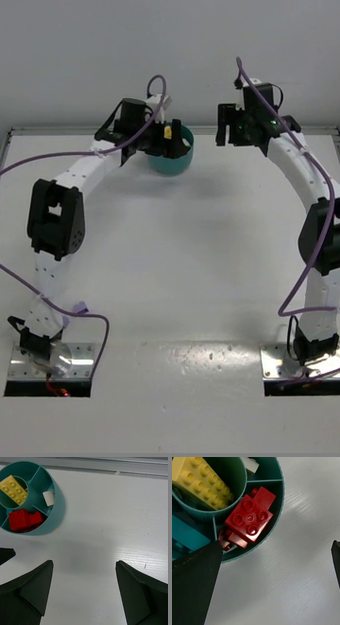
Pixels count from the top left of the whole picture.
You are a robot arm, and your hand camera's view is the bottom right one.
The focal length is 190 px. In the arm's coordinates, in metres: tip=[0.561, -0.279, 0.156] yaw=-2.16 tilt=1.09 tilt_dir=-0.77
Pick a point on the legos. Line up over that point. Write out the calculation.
Legos: pixel (248, 517)
Going straight down, the gripper lands at: (249, 551)
Offset right in the picture: about -0.018 m
Offset up in the picture: about 0.027 m
Picture right, in the arm's axes = (cos(yaw), sin(yaw)) = (cos(-2.16), sin(-2.16)) = (-0.556, -0.831)
Picture up, in the arm's axes = (-sin(yaw), cos(yaw)) = (0.831, -0.556)
Move = offset right * picture right + offset up * picture up = -0.018 * (-0.556, -0.831) + 0.027 * (0.831, -0.556) = (0.032, 0.000) m
Target = tip + move = (0.561, -0.279) + (0.032, 0.000) = (0.593, -0.279) m
Distance to move = sqrt(0.032^2 + 0.000^2) = 0.032 m
Lined up already (within 0.02 m)? 0.032 >= 0.02, so no
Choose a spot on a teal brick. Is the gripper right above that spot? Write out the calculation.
Teal brick: pixel (172, 530)
Going straight down, the gripper lands at: (249, 551)
Offset right in the picture: about -0.087 m
Offset up in the picture: about 0.019 m
Picture right, in the arm's axes = (cos(yaw), sin(yaw)) = (cos(-2.16), sin(-2.16)) = (-0.556, -0.831)
Picture up, in the arm's axes = (-sin(yaw), cos(yaw)) = (0.831, -0.556)
Move = offset right * picture right + offset up * picture up = -0.087 * (-0.556, -0.831) + 0.019 * (0.831, -0.556) = (0.064, 0.062) m
Target = tip + move = (0.561, -0.279) + (0.064, 0.062) = (0.625, -0.217) m
Distance to move = sqrt(0.064^2 + 0.062^2) = 0.089 m
Lined up (within 0.02 m)? 0.089 >= 0.02, so no
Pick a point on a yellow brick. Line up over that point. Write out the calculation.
Yellow brick: pixel (200, 476)
Going straight down, the gripper lands at: (249, 551)
Offset right in the picture: about -0.061 m
Offset up in the picture: about 0.060 m
Picture right, in the arm's axes = (cos(yaw), sin(yaw)) = (cos(-2.16), sin(-2.16)) = (-0.556, -0.831)
Picture up, in the arm's axes = (-sin(yaw), cos(yaw)) = (0.831, -0.556)
Move = offset right * picture right + offset up * picture up = -0.061 * (-0.556, -0.831) + 0.060 * (0.831, -0.556) = (0.084, 0.017) m
Target = tip + move = (0.561, -0.279) + (0.084, 0.017) = (0.645, -0.262) m
Distance to move = sqrt(0.084^2 + 0.017^2) = 0.086 m
Lined up already (within 0.02 m)? 0.086 >= 0.02, so no
